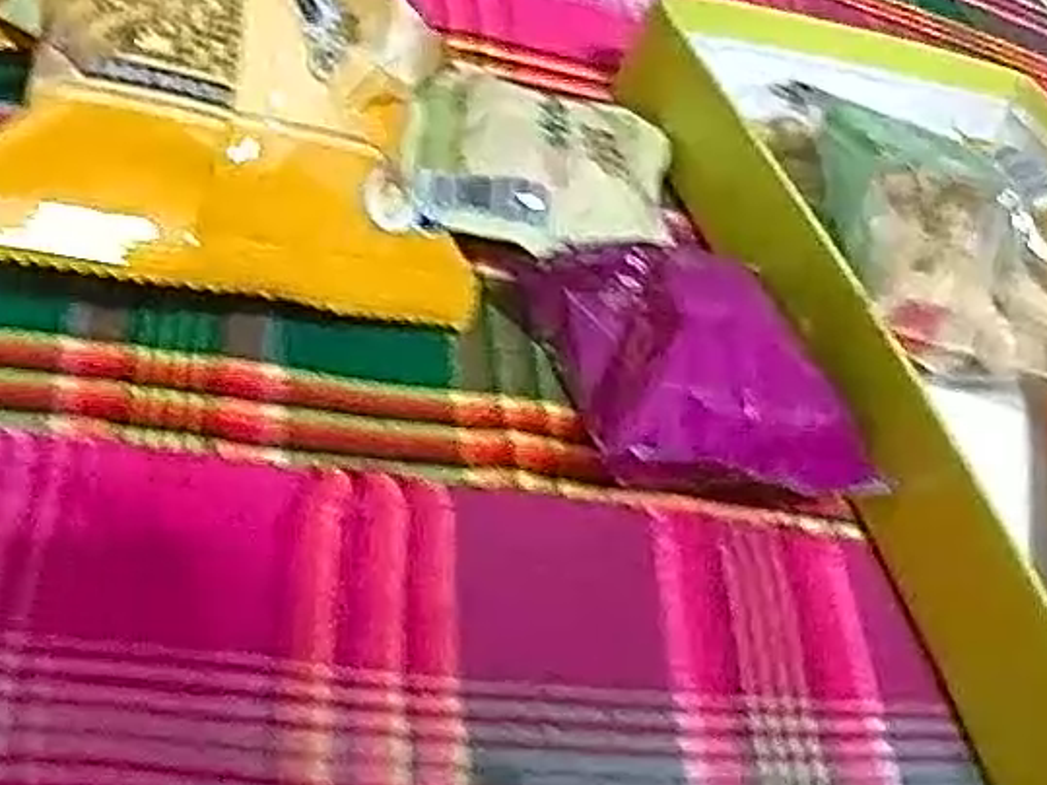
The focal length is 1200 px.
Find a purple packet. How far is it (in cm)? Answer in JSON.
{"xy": [684, 366], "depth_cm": 20.3}
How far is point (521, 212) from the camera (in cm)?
24.2
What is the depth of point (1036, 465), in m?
0.258
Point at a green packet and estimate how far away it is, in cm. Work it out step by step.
Position in the image: (511, 164)
Edges: (410, 137), (662, 203)
Span in pixels = sqrt((662 - 410)^2 + (203 - 137)^2) = 260 px
True span: about 5.8 cm
Depth = focal length * true span / span in pixels = 1200 * 5.8 / 260 = 26.8 cm
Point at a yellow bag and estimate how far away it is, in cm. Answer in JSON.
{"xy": [208, 129], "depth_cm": 19.0}
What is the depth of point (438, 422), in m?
0.221
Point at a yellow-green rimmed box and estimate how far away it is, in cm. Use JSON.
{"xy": [954, 523], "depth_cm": 20.6}
